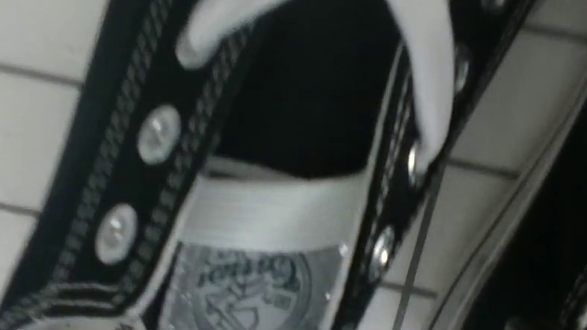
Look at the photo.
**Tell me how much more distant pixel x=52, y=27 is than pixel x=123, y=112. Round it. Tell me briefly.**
0.07 m farther.

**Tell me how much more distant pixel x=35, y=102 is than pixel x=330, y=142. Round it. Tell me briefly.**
0.08 m farther.

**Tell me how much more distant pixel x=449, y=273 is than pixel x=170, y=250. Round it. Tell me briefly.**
0.09 m farther.

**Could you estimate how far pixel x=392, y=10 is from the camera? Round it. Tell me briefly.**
I'd say 0.11 m.

